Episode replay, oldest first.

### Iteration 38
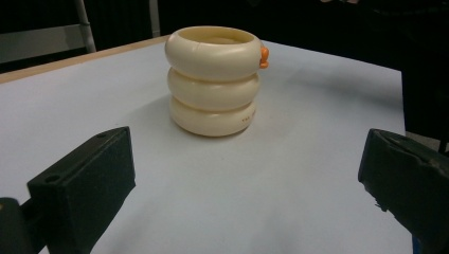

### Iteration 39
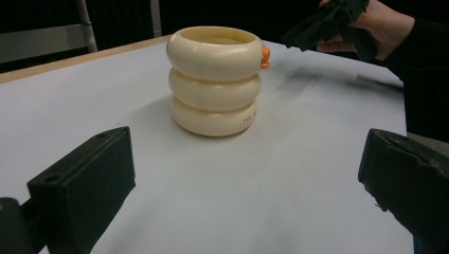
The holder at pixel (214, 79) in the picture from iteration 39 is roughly 9.7 cm across.
